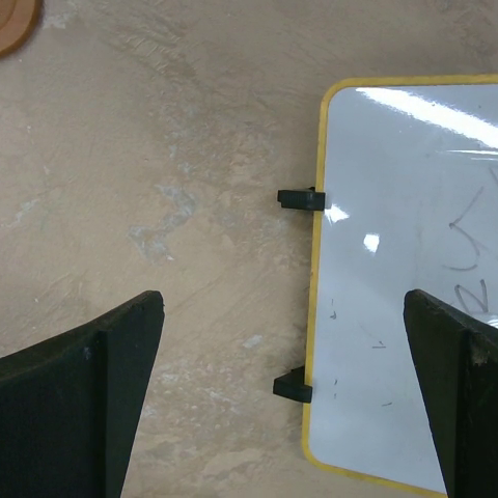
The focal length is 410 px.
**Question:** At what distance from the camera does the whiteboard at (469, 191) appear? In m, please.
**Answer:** 0.264 m

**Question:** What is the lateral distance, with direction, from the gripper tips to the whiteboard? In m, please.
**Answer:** right 0.121 m

